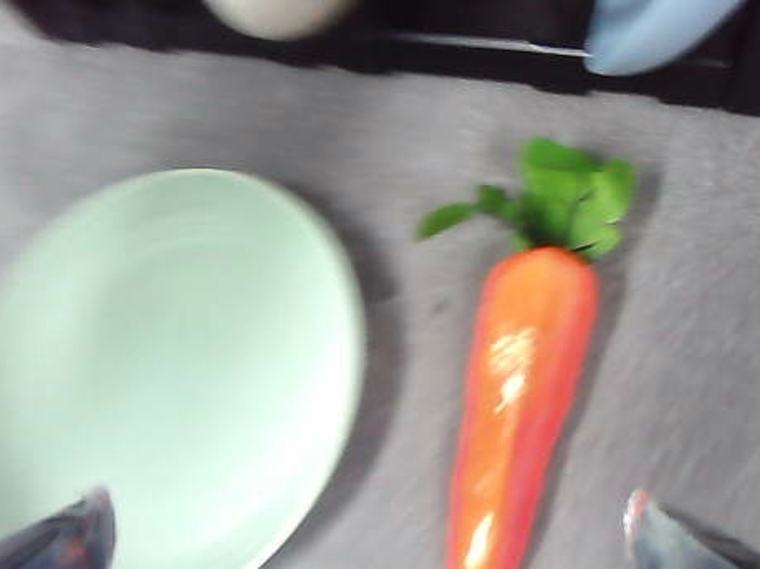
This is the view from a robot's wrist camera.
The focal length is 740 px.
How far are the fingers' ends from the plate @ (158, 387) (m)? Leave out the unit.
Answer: 0.234
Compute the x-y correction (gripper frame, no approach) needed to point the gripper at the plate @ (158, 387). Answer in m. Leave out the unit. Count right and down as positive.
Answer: [-0.100, 0.060]
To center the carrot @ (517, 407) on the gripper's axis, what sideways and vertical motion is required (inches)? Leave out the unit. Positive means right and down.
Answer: [1.9, 1.3]
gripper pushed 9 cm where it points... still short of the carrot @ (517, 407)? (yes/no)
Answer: Yes
